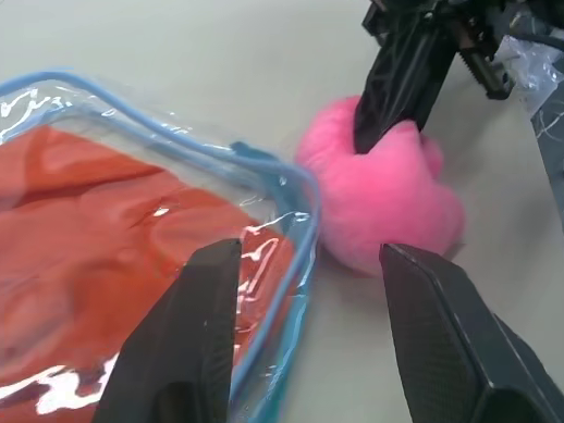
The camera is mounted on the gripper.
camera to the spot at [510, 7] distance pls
Roughly 0.194 metres.

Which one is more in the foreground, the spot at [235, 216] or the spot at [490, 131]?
That's the spot at [235, 216].

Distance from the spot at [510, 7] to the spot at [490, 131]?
Looks like 0.078 metres.

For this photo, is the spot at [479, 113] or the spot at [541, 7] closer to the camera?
The spot at [541, 7], it seems.

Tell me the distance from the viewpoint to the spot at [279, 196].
I'd say 0.210 metres.

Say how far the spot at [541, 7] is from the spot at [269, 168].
0.138 metres

